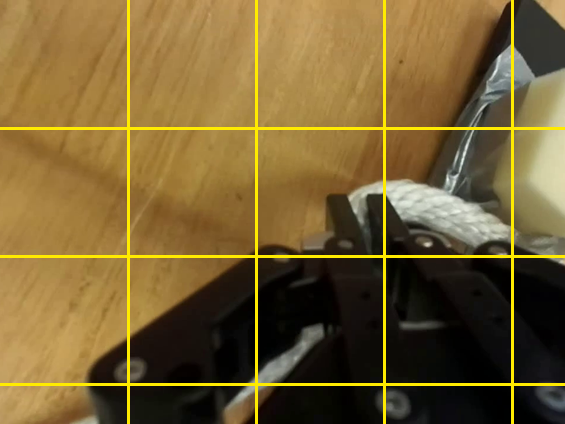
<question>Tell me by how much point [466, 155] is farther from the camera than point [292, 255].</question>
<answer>3.5in</answer>
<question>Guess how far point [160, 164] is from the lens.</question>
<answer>7.0in</answer>
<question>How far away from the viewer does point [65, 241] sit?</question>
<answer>6.5in</answer>
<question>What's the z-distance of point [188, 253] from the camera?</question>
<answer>7.0in</answer>
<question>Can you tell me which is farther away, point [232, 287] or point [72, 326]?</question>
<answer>Point [72, 326]</answer>
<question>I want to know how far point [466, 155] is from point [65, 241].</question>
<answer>7.1in</answer>
